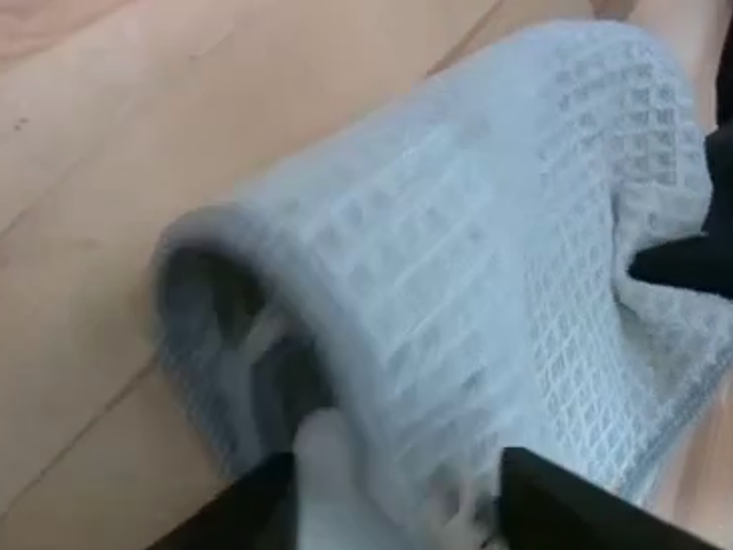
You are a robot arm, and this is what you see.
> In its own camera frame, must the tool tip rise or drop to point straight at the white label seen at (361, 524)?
down
